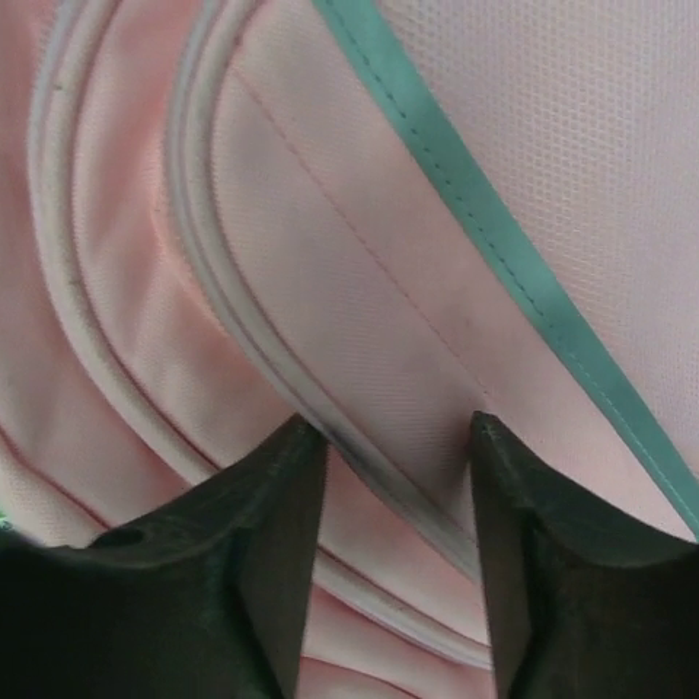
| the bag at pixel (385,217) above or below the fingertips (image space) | above |
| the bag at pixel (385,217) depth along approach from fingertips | 0.022 m |
